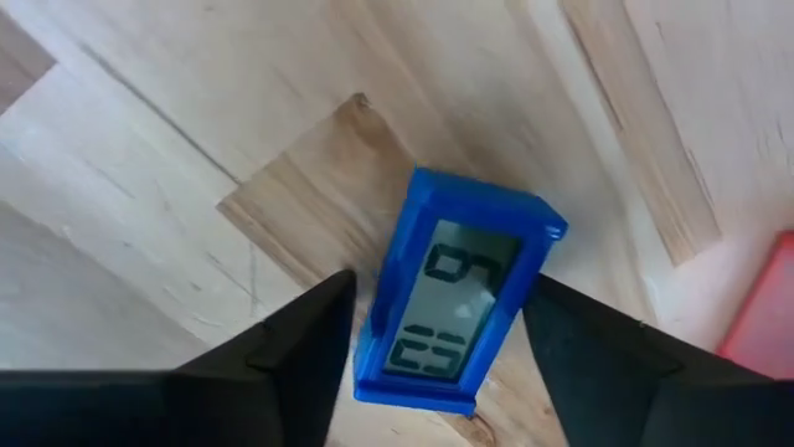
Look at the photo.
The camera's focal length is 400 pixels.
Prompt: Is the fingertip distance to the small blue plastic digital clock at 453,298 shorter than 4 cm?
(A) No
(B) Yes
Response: (B)

